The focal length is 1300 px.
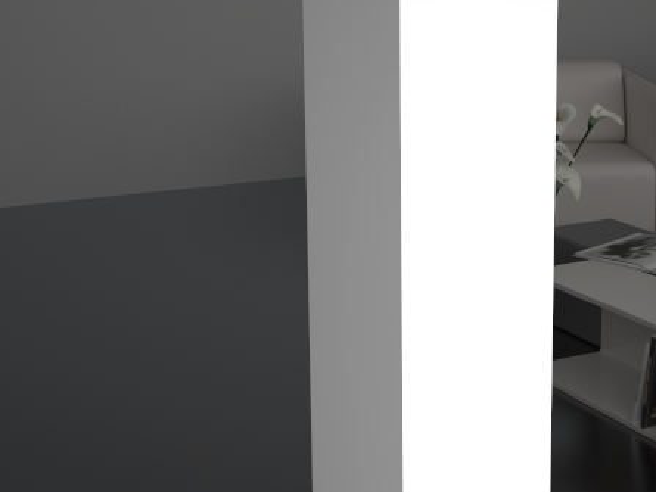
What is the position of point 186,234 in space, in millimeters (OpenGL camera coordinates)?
(-605, 52, -5627)

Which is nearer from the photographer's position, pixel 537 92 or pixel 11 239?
pixel 537 92

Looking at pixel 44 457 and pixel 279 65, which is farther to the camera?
pixel 279 65

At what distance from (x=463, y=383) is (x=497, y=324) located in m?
0.03

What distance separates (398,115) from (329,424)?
19cm

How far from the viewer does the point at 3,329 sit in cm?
442

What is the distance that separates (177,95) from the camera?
6.43 m

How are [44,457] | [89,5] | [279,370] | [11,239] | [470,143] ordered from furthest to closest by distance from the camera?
[89,5] → [11,239] → [279,370] → [44,457] → [470,143]

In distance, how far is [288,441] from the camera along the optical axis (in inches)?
136

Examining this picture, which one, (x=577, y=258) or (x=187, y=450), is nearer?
(x=187, y=450)

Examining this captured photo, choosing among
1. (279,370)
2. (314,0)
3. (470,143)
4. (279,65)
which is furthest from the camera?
(279,65)

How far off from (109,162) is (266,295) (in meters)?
1.93

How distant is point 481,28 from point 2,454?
306cm

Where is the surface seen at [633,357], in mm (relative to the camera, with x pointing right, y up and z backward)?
(913, -332, -3874)

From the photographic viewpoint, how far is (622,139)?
5.57m

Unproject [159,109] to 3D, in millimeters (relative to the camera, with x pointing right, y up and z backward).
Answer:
(-824, 674, -6408)

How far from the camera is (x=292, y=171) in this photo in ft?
22.2

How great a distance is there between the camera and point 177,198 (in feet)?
20.8

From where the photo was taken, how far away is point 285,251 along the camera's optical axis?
17.5 feet

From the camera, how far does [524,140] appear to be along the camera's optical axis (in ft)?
1.93

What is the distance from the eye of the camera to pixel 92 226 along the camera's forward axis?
582cm

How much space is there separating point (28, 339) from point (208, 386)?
0.78m

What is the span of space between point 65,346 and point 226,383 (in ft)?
2.14
